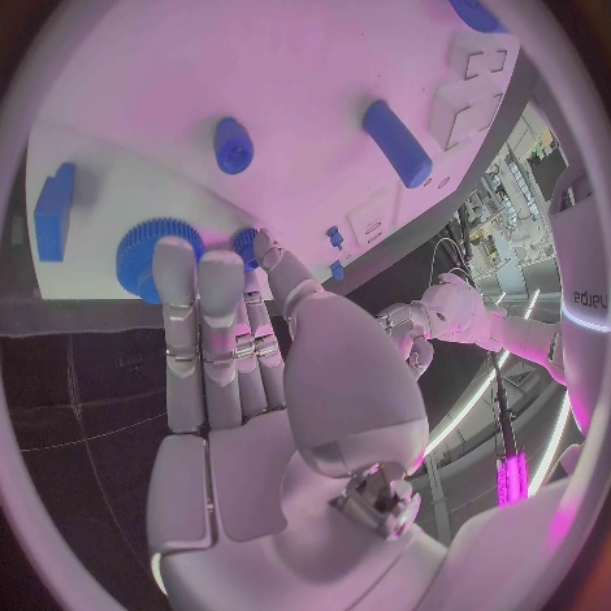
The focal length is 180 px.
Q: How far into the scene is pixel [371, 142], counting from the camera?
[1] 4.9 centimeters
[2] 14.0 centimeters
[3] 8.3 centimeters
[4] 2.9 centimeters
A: [3]
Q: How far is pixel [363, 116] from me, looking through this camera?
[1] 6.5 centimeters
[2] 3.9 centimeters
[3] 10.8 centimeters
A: [1]
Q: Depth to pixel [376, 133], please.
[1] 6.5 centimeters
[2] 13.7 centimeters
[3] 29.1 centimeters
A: [1]
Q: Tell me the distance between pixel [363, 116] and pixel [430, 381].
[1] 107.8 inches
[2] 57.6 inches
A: [2]
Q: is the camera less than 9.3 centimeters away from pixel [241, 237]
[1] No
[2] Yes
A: [1]
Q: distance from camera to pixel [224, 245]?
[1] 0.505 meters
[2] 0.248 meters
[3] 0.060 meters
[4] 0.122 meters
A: [4]
